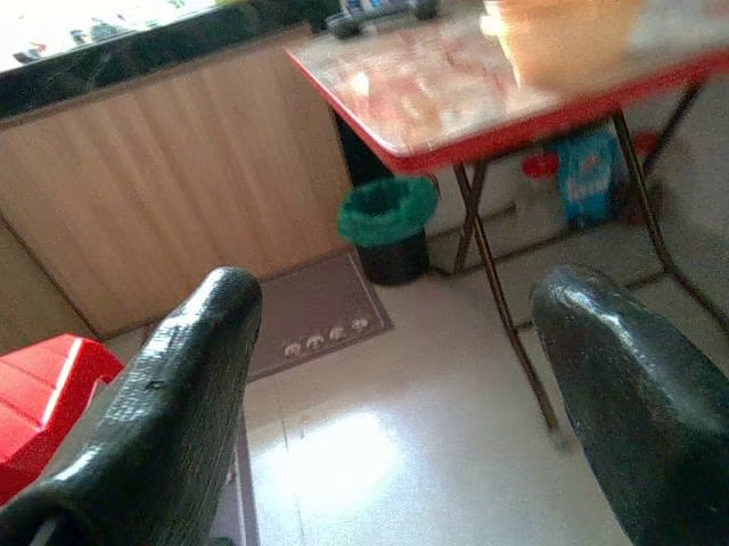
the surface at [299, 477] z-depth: 38.1in.
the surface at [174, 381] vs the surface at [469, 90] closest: The surface at [174, 381].
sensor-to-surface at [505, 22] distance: 14.9in.
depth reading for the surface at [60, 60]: 46.3in.
